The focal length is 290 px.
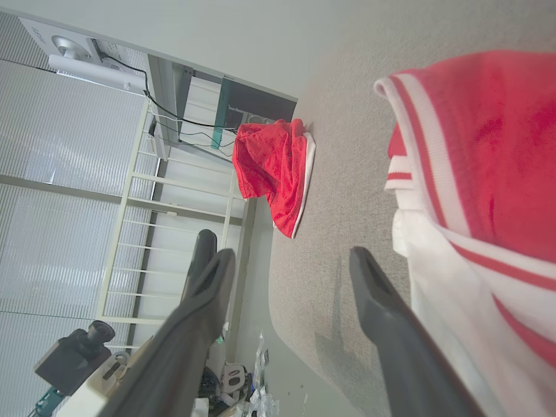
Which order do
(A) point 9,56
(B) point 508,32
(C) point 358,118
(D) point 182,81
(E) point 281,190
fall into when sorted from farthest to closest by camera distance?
1. (A) point 9,56
2. (D) point 182,81
3. (E) point 281,190
4. (C) point 358,118
5. (B) point 508,32

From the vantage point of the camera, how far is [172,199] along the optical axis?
2.09 meters

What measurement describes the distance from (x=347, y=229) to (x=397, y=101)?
0.15 m

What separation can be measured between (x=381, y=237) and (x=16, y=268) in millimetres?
2374

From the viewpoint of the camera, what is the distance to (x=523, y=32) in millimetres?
121

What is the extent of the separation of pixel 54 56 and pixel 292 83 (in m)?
0.88

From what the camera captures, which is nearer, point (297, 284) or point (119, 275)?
point (297, 284)

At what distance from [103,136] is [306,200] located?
2038 millimetres

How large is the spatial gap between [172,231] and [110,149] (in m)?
0.67

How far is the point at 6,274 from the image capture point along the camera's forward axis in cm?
177.7

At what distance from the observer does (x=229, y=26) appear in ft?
2.45

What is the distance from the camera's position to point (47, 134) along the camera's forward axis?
6.161 ft

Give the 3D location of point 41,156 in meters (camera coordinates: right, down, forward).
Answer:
(-1.494, -0.327, 1.865)

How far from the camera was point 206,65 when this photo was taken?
0.87 m

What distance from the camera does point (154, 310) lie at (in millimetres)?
2026

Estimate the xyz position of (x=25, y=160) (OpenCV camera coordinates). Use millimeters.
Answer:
(-1580, -302, 1839)

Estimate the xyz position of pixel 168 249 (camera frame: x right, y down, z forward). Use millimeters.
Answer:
(-787, 296, 2067)

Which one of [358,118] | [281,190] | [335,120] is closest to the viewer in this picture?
[358,118]

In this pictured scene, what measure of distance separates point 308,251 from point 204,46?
0.71m

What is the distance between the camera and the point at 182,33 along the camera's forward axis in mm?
778

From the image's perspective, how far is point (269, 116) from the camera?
4.832ft

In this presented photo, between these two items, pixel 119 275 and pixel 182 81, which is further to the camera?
pixel 119 275

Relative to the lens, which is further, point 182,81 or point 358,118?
point 182,81
